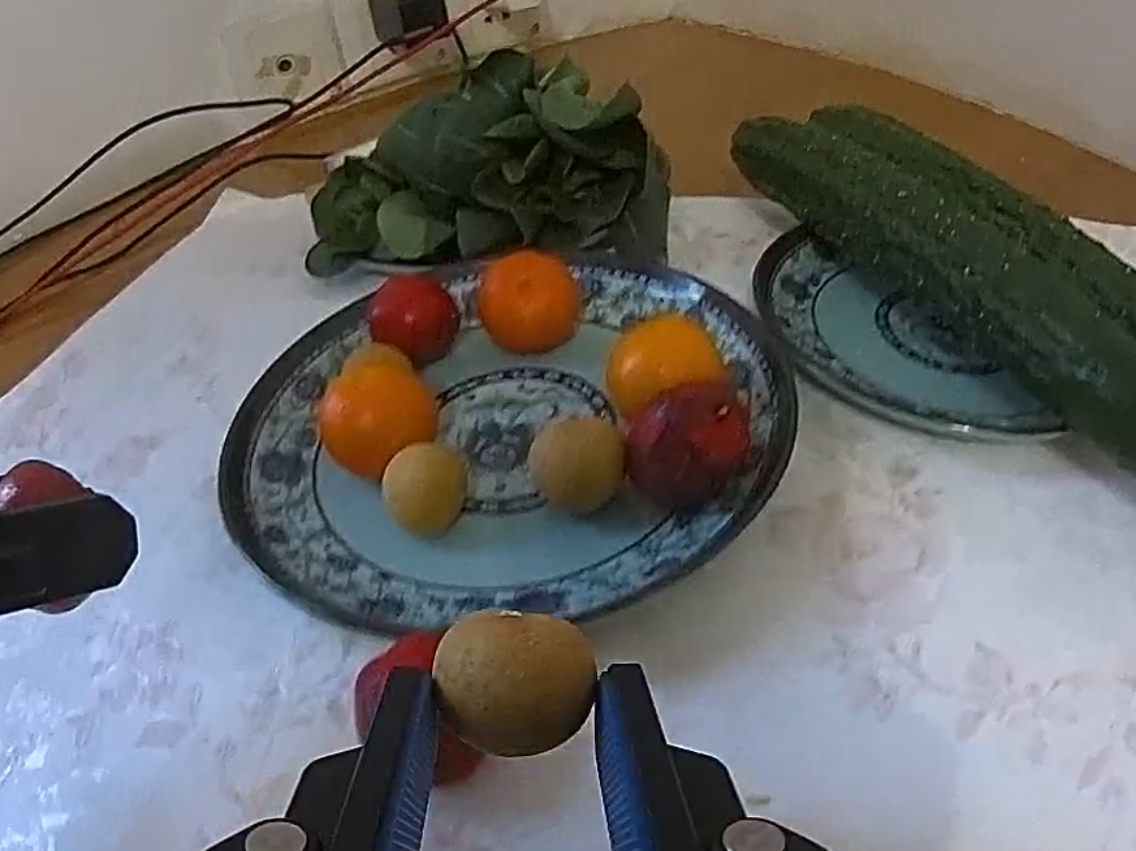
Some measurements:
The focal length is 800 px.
If the orange located at (x=528, y=299) were picked up and set down at the blue patterned plate located at (x=854, y=335), it would have traveled across the image to the right.
Taking the blue patterned plate located at (x=854, y=335) as reference, the brown-yellow fruit located at (x=514, y=681) appears on the left side in the photo.
The way the brown-yellow fruit located at (x=514, y=681) must go, vertically in the frame, to land at the orange located at (x=528, y=299) is up.
Pushing the brown-yellow fruit located at (x=514, y=681) to the blue patterned plate located at (x=854, y=335) moves it, in depth from the camera, farther
toward the brown-yellow fruit located at (x=514, y=681), the camera-relative depth direction for the orange located at (x=528, y=299): closer
Along the image's vertical axis, the blue patterned plate located at (x=854, y=335) is displaced from the brown-yellow fruit located at (x=514, y=681) in this direction: up.
